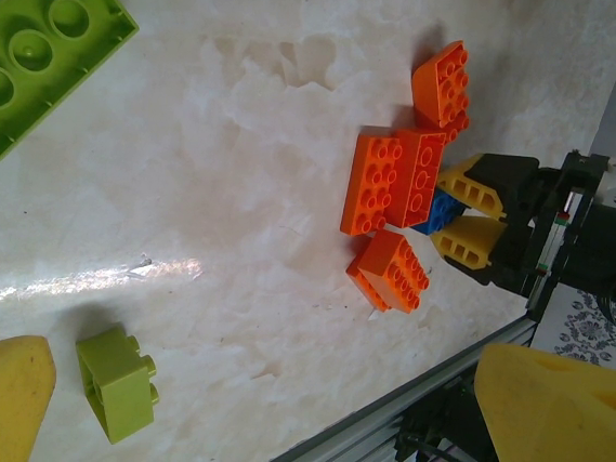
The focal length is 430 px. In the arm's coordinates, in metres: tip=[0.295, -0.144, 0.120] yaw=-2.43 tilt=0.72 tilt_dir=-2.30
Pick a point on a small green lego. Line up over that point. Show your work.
Small green lego: at (118, 384)
Where the gripper would land: (89, 218)
Gap right in the picture ≈ -0.008 m (measured in the arm's xy plane; from this camera angle, the point appears right of the landing spot)
Gap up in the picture ≈ -0.059 m
Picture right, in the arm's axes = (cos(yaw), sin(yaw)) = (cos(-2.43), sin(-2.43)) = (-0.757, -0.653)
Picture up, in the arm's axes = (-sin(yaw), cos(yaw)) = (0.653, -0.757)
Move = gap right * picture right + gap up * picture up = -0.008 * (-0.757, -0.653) + (-0.059) * (0.653, -0.757) = (-0.032, 0.050) m
Goal = tip + move = (0.295, -0.144) + (-0.032, 0.050) = (0.263, -0.094) m
Length of the move = sqrt((-0.032)^2 + 0.050^2) = 0.059 m
Lined up before moving (within 0.02 m)? 0.059 >= 0.02, so no
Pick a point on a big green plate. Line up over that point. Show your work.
Big green plate: at (26, 45)
Where the gripper would land: (89, 218)
Gap right in the picture ≈ -0.014 m
Gap up in the picture ≈ 0.065 m
Picture right, in the arm's axes = (cos(yaw), sin(yaw)) = (cos(-2.43), sin(-2.43)) = (-0.757, -0.653)
Picture up, in the arm's axes = (-sin(yaw), cos(yaw)) = (0.653, -0.757)
Move = gap right * picture right + gap up * picture up = -0.014 * (-0.757, -0.653) + 0.065 * (0.653, -0.757) = (0.053, -0.040) m
Goal = tip + move = (0.295, -0.144) + (0.053, -0.040) = (0.348, -0.184) m
Length of the move = sqrt(0.053^2 + (-0.040)^2) = 0.066 m
Lined up before moving (within 0.02 m)? 0.066 >= 0.02, so no
